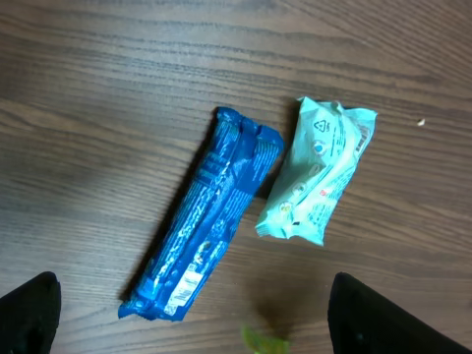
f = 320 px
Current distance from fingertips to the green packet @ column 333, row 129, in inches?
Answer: approximately 7.8 in
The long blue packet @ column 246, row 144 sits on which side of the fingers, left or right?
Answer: right
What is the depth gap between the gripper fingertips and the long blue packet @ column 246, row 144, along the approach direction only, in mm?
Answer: approximately 160 mm
